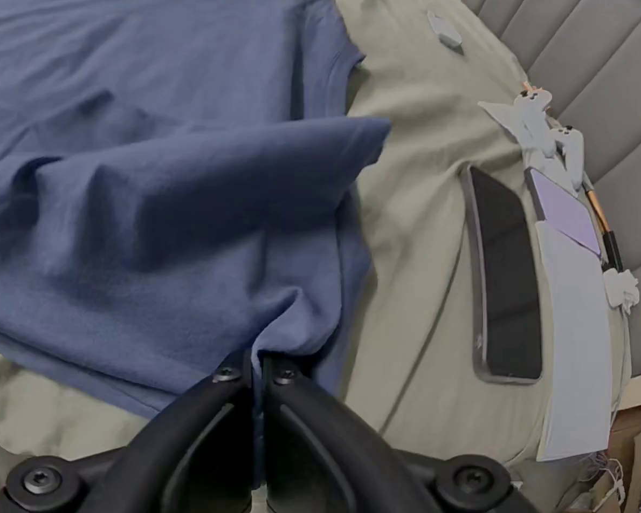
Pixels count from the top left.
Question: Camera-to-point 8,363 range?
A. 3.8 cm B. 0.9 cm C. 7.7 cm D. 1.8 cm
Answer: C. 7.7 cm

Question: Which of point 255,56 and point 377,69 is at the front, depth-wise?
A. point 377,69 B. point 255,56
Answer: B. point 255,56

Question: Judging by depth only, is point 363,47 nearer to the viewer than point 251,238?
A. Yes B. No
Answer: B. No

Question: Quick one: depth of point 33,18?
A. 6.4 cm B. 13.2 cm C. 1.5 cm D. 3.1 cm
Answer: B. 13.2 cm

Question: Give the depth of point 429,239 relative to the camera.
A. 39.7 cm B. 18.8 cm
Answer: B. 18.8 cm

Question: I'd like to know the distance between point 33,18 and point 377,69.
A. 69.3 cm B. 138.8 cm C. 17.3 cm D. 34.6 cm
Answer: D. 34.6 cm

